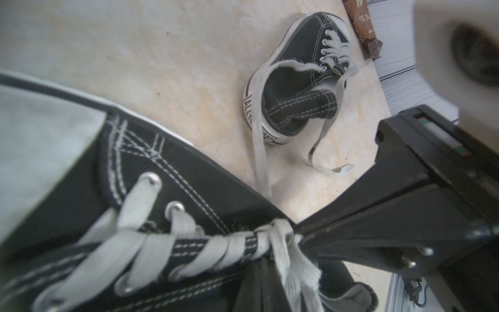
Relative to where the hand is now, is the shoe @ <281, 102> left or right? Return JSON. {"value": "right"}
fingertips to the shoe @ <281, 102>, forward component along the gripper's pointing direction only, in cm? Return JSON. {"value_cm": 6.2}
